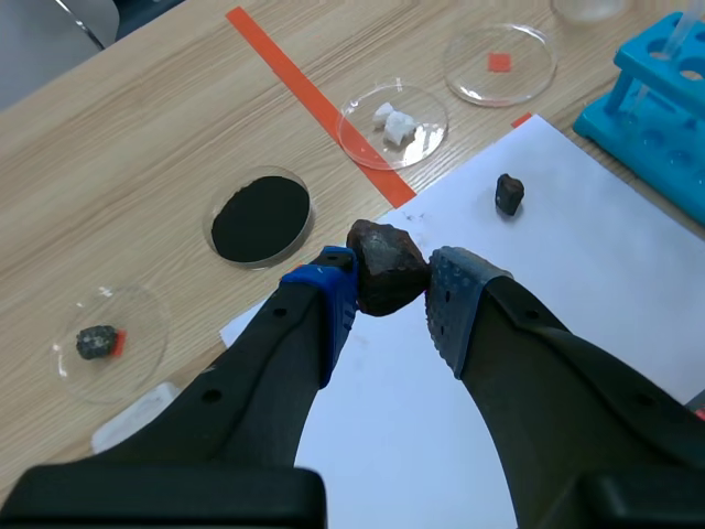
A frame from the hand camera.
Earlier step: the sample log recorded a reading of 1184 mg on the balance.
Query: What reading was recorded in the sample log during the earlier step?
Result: 1184 mg
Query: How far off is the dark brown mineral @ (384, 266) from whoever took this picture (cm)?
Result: 13.6 centimetres.
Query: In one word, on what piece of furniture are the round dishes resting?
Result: Table
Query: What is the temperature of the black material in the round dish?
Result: The temperature cannot be determined from the photo.
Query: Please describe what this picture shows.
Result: A gripper holds a dark, rough stone above a table with a white sheet, several round clear dishes containing various materials, and a blue rack.
